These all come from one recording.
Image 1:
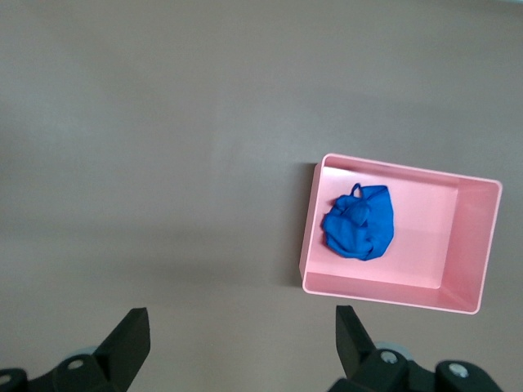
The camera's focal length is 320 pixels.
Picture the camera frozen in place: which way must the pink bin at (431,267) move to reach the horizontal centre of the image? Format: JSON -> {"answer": "left"}
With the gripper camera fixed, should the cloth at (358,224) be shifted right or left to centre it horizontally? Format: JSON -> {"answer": "left"}
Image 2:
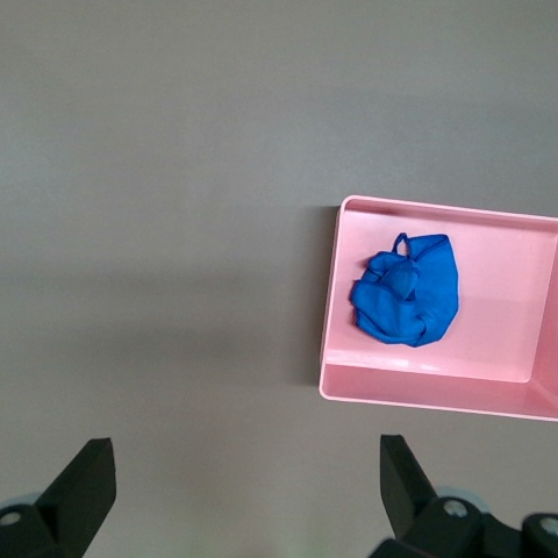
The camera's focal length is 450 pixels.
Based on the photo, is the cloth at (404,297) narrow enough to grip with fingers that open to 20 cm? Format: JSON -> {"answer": true}
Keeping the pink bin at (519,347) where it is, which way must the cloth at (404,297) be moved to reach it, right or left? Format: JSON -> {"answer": "right"}
